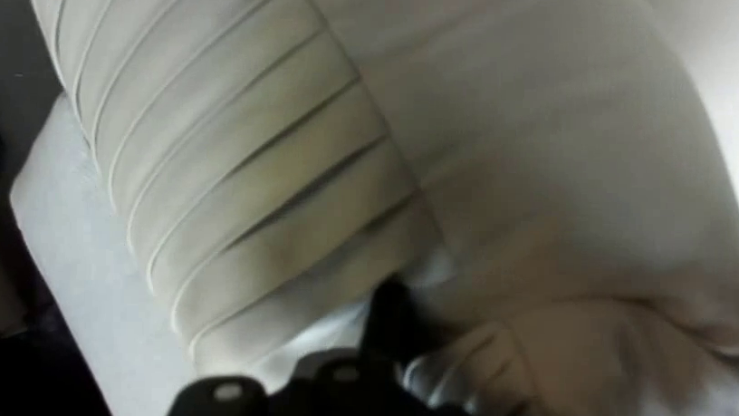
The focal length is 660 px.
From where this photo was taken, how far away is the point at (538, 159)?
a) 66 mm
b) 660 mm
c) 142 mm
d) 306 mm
c

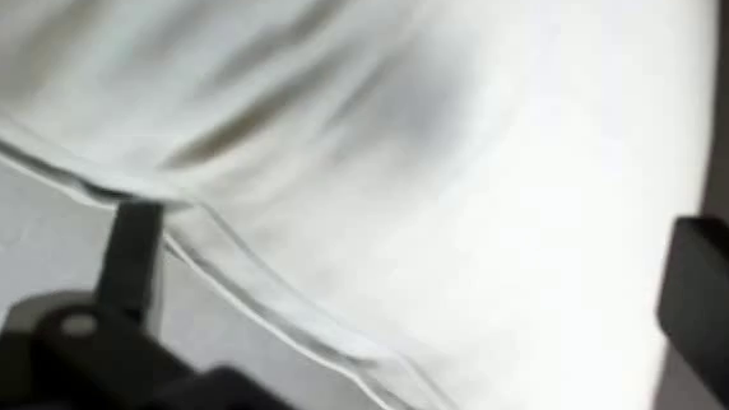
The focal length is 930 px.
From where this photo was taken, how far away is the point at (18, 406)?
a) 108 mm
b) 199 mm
a

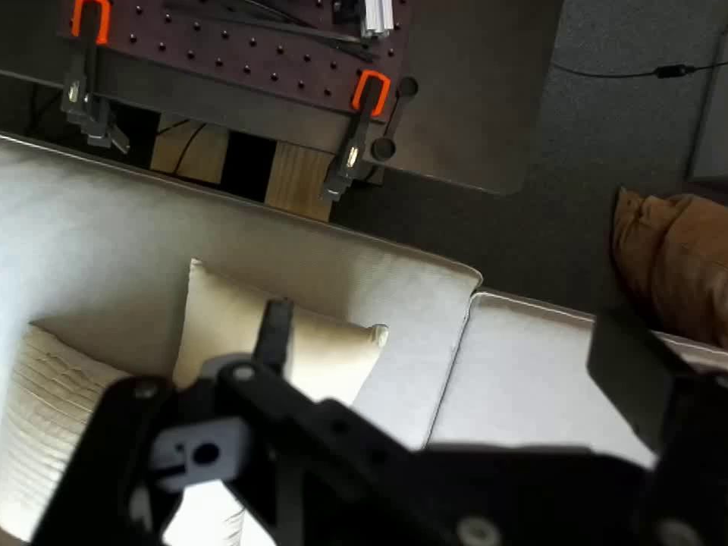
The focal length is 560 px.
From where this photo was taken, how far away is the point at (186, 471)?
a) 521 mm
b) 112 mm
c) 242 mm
b

